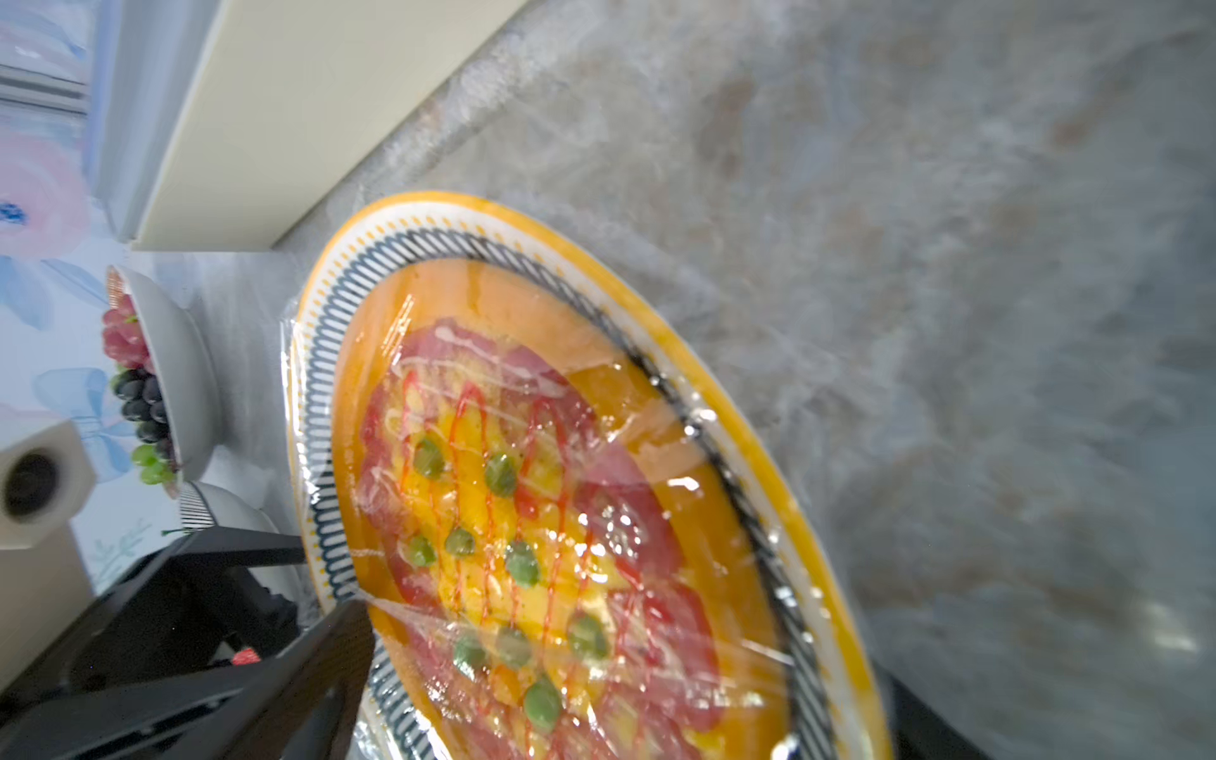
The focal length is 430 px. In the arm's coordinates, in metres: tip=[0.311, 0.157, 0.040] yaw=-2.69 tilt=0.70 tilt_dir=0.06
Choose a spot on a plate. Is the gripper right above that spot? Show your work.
Plate: pixel (415, 228)
Spot straight below the gripper: (605, 603)
Gap right in the image ~ -0.060 m
Gap up in the image ~ 0.081 m
Image right, in the arm's axes = (cos(yaw), sin(yaw)) = (cos(-2.69), sin(-2.69)) = (-0.900, -0.436)
Image up, in the arm's axes = (-sin(yaw), cos(yaw)) = (0.436, -0.900)
Move = gap right * image right + gap up * image up = -0.060 * (-0.900, -0.436) + 0.081 * (0.436, -0.900) = (0.089, -0.047) m
New position = tip + move = (0.311, 0.157) + (0.089, -0.047) = (0.400, 0.110) m
Length of the move = sqrt(0.089**2 + (-0.047)**2) = 0.101 m
Lined up (within 0.02 m)? 0.101 >= 0.02, so no
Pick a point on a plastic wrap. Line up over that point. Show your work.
Plastic wrap: pixel (551, 508)
Spot straight below the gripper: (605, 603)
Gap right in the image ~ -0.016 m
Gap up in the image ~ 0.018 m
Image right, in the arm's axes = (cos(yaw), sin(yaw)) = (cos(-2.69), sin(-2.69)) = (-0.900, -0.436)
Image up, in the arm's axes = (-sin(yaw), cos(yaw)) = (0.436, -0.900)
Move = gap right * image right + gap up * image up = -0.016 * (-0.900, -0.436) + 0.018 * (0.436, -0.900) = (0.022, -0.009) m
New position = tip + move = (0.311, 0.157) + (0.022, -0.009) = (0.333, 0.148) m
Length of the move = sqrt(0.022**2 + (-0.009)**2) = 0.024 m
Lined up to begin with (within 0.02 m)? 0.024 >= 0.02, so no
